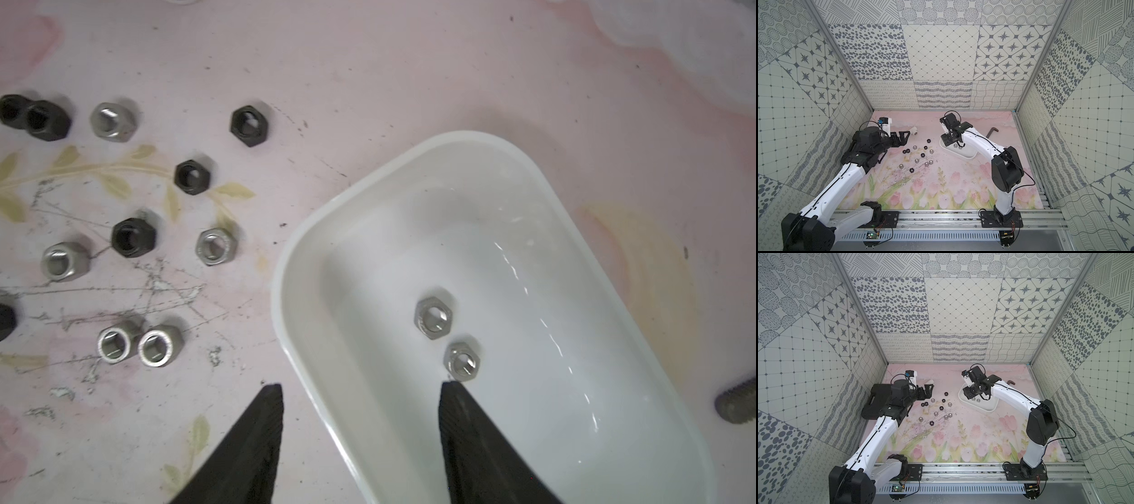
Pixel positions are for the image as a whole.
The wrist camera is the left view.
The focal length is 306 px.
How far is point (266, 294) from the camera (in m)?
0.23
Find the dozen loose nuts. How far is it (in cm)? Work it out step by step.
Pixel: (214, 245)
Endpoints: (195, 252), (236, 240)
Size in pixels = sqrt((236 - 195)**2 + (252 - 240)**2) = 43 px
True size ~ 2.9 cm
Distance = focal length * true size / size in pixels = 306 * 2.9 / 43 = 20.6 cm
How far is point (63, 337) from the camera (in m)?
0.22
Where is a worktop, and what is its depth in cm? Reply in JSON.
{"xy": [398, 53], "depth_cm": 24.0}
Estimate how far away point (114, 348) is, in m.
0.22
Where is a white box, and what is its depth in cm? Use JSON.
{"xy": [564, 313], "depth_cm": 20.4}
